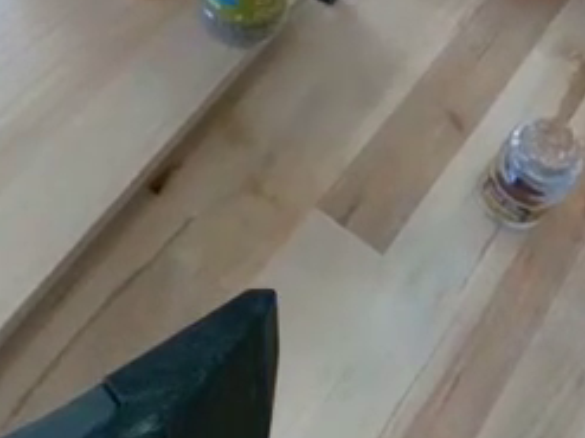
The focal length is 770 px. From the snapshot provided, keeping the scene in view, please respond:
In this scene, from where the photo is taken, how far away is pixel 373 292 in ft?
1.28

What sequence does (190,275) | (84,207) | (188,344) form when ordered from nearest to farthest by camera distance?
(188,344) < (84,207) < (190,275)

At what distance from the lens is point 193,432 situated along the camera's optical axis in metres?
0.07

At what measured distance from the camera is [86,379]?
0.36m

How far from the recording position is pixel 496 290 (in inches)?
15.68

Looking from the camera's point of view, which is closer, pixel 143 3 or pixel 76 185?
pixel 76 185

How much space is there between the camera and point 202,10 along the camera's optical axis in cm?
38.6

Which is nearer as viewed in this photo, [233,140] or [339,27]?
[233,140]

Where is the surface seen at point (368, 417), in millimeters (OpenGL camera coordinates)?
(36, -93, -363)

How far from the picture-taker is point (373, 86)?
0.45m

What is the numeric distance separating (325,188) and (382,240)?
0.137 feet

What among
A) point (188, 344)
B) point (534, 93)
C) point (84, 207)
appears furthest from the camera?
point (534, 93)

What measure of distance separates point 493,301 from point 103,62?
23.0cm

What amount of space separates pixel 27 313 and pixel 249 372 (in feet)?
0.88

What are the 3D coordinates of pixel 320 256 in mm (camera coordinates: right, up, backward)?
(16, -19, -396)

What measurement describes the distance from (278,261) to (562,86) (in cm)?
21.6

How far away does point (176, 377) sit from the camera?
0.259 ft

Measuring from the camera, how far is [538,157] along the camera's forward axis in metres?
0.37

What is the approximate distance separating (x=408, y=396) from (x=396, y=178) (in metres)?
0.12

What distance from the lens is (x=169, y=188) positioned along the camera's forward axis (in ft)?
1.32

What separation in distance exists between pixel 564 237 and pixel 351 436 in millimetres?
163

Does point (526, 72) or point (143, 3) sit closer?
point (143, 3)

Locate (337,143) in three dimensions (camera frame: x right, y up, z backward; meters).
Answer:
(0.026, 0.042, -0.426)
